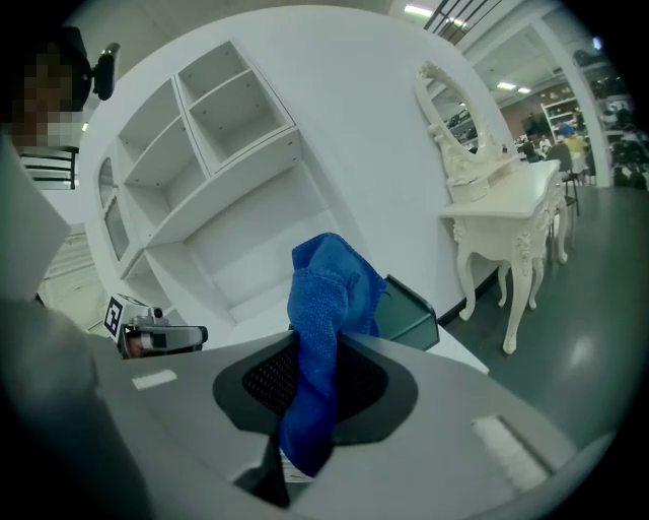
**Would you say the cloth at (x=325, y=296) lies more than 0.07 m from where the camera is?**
Yes

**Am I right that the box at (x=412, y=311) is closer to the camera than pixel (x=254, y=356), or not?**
No

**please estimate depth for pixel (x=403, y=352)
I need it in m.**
0.065

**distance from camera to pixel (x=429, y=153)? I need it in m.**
0.606

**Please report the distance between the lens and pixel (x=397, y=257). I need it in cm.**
73.2

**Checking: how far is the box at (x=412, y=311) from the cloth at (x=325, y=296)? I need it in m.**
0.181

